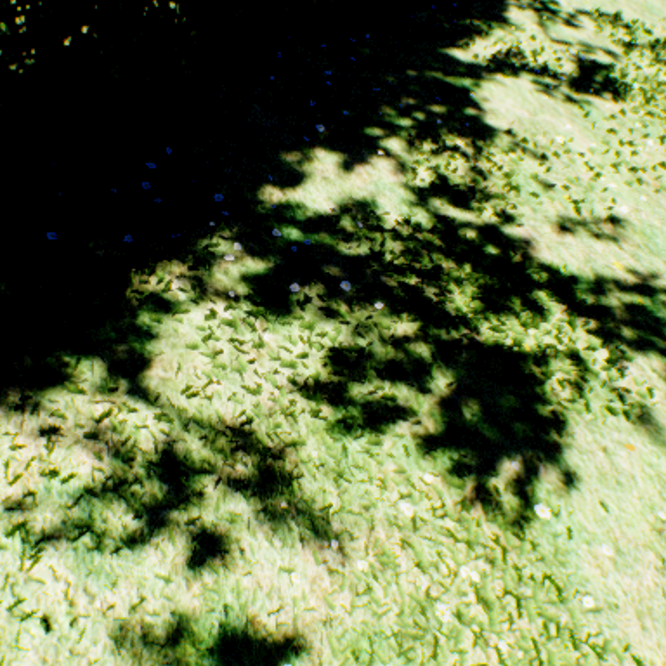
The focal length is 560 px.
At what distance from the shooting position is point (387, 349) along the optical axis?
442 centimetres

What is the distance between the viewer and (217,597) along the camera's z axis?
3.08 meters

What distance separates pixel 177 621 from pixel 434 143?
5290 mm

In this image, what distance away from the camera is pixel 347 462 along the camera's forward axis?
12.5ft

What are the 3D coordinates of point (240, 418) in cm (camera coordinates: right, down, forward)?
(-64, 56, 368)

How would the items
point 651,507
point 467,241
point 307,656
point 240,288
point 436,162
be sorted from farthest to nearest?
1. point 436,162
2. point 467,241
3. point 651,507
4. point 240,288
5. point 307,656

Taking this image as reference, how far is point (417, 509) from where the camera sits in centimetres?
383

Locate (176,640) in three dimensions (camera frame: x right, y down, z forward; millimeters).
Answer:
(-833, 1584, 2896)

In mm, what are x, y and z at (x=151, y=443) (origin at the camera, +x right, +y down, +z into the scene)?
(-1143, 678, 3367)

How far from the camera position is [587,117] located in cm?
790

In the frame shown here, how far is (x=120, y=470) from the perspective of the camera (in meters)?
3.21

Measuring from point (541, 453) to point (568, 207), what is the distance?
126 inches

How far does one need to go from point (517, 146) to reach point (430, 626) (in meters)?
5.44

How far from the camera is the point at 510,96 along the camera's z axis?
755 cm

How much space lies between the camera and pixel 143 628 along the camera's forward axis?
2.86 m

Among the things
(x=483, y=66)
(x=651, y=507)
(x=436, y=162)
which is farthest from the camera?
(x=483, y=66)

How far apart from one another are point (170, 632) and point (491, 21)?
927 centimetres

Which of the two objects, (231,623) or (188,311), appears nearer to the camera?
(231,623)

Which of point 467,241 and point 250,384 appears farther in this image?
point 467,241

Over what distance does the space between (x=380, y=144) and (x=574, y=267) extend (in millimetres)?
2301

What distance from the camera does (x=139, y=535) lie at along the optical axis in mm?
3077

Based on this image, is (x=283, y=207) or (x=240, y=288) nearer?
(x=240, y=288)

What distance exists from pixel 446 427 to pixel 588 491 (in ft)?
3.66
